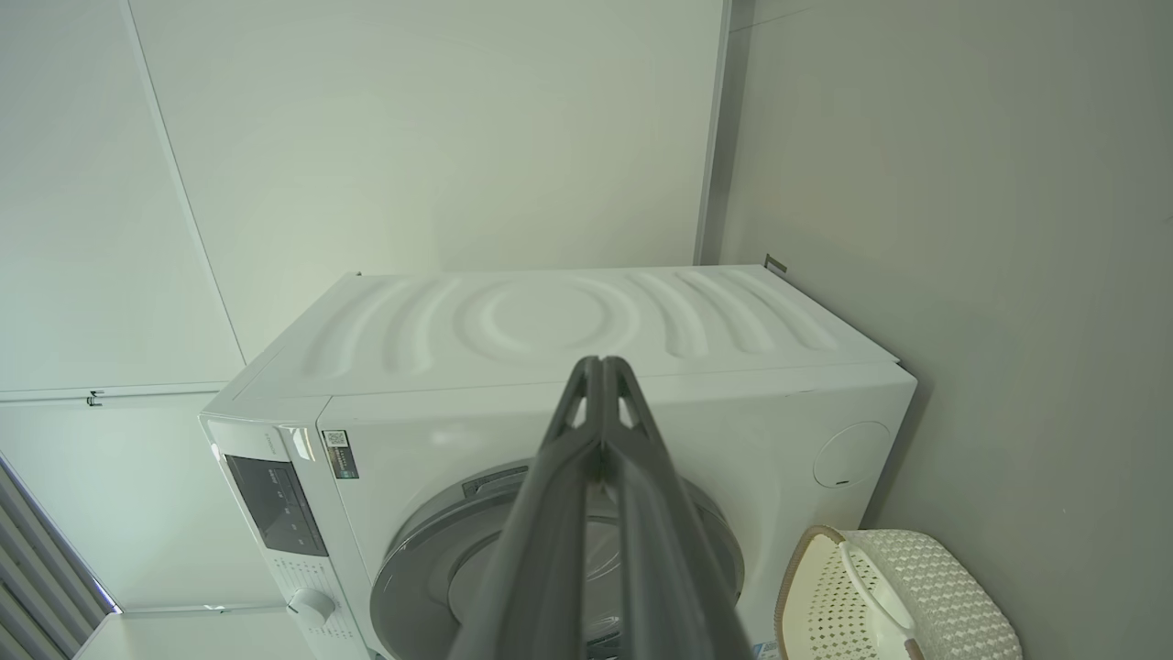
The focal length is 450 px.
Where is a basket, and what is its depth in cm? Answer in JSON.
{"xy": [915, 568], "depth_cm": 50.8}
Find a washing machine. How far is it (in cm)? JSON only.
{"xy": [550, 322], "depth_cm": 68.0}
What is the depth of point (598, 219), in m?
1.078
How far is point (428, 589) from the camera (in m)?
0.543
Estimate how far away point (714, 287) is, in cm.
85.7
